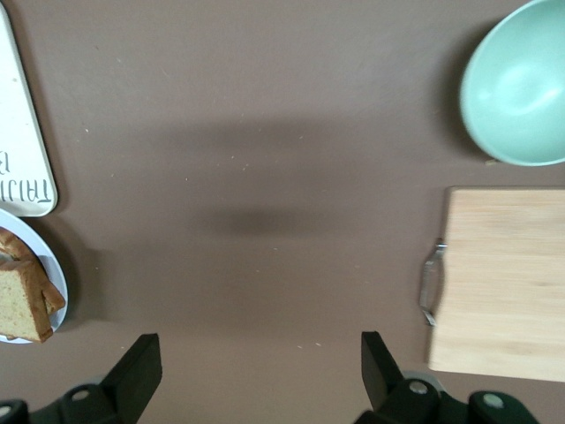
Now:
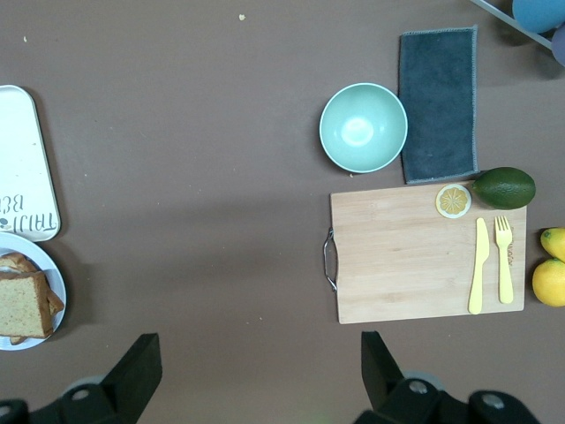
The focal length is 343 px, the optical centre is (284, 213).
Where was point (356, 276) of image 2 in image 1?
[468, 313]
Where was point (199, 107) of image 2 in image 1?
[252, 31]
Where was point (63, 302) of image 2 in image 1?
[64, 298]
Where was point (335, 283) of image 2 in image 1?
[432, 317]
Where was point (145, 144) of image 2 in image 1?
[168, 89]
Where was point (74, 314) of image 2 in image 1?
[82, 308]
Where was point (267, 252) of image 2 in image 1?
[338, 263]
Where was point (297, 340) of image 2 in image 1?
hidden
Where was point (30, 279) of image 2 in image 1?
[15, 273]
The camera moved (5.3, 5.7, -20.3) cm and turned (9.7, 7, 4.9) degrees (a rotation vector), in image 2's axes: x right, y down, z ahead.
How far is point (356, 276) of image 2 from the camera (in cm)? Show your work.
In image 1: (468, 313)
Lens distortion: small
Corrected for the turn = (468, 313) rotated by (-9.7, -7, -4.9) degrees = (436, 357)
Disparity in y = 357 - 276 = 81 px
Pixels from centre = 357 - 213 = 144 px
Depth = (focal length × move down - pixels from centre × move ahead) / disparity = (343 × 5.7 - 144 × (-20.3)) / 81 = (1955.1 - (-2923.2)) / 81 = 4878.3 / 81 = 60.2 cm
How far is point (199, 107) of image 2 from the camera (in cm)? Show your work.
In image 1: (252, 31)
Lens distortion: small
Corrected for the turn = (252, 31) rotated by (-9.7, -7, -4.9) degrees = (200, 102)
Disparity in y = 102 - 107 = -5 px, too small to triangulate
Estimated depth ≈ 56.6 cm
